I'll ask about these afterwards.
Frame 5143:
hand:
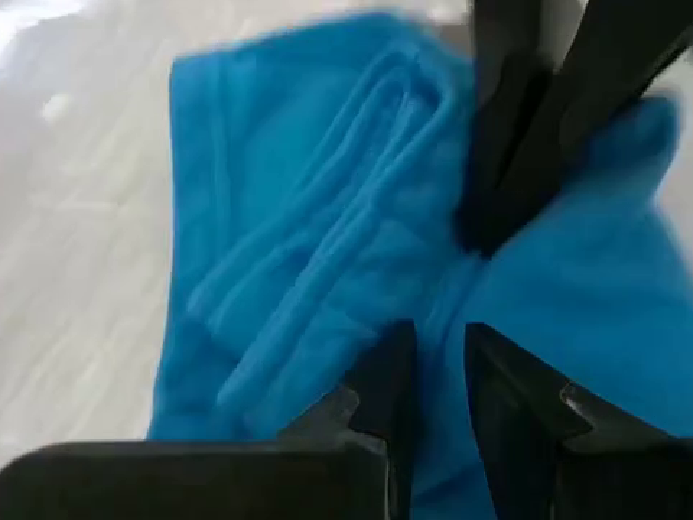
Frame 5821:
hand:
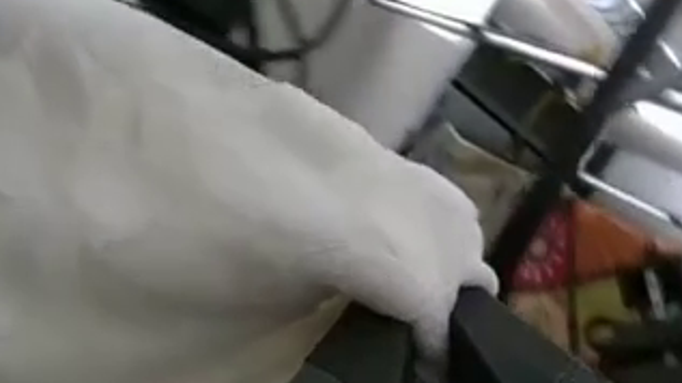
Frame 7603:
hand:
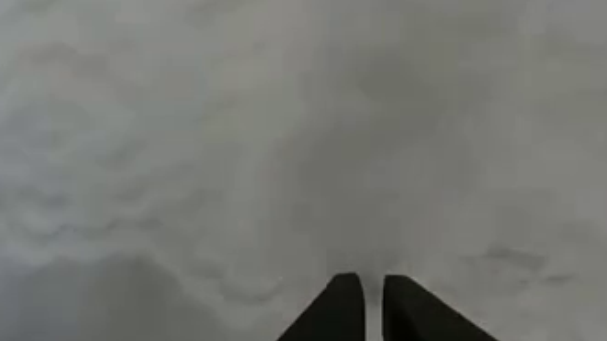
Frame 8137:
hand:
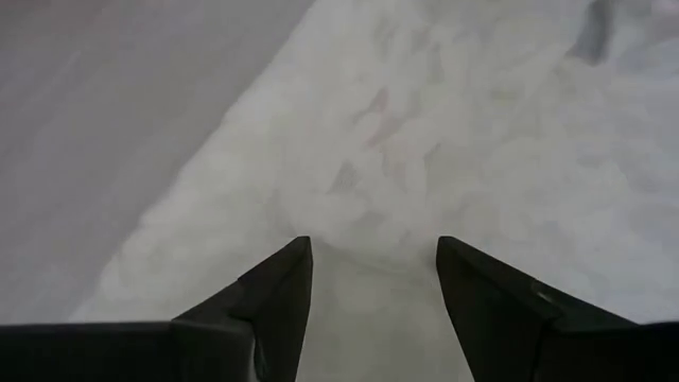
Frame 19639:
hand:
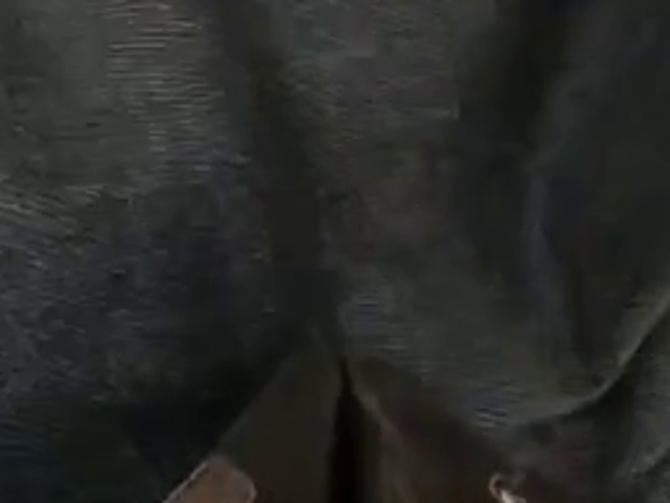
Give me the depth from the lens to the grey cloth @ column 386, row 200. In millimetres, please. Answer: 139 millimeters
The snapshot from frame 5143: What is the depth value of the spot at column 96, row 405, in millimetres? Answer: 153 millimeters
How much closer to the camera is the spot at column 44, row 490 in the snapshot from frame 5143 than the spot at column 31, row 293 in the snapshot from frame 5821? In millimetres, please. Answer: 67 millimeters
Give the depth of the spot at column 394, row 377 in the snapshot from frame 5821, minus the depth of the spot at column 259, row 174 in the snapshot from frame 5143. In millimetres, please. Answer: -104 millimeters
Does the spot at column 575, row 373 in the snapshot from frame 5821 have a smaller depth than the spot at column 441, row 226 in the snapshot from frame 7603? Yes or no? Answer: yes
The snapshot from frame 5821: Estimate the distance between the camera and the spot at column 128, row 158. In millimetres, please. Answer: 104 millimeters
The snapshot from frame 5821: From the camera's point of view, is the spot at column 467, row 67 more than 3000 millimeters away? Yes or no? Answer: yes
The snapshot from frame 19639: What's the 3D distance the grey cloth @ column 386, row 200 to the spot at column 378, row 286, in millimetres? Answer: 14 millimeters
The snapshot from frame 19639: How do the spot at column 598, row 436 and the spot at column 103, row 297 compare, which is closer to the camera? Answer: the spot at column 103, row 297
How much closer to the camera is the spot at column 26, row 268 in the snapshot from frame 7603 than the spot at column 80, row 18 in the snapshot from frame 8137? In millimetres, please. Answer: 52 millimeters
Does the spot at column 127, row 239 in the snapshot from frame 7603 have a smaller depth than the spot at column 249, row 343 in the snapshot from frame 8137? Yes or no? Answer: no
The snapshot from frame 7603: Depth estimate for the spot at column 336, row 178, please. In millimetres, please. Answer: 138 millimeters
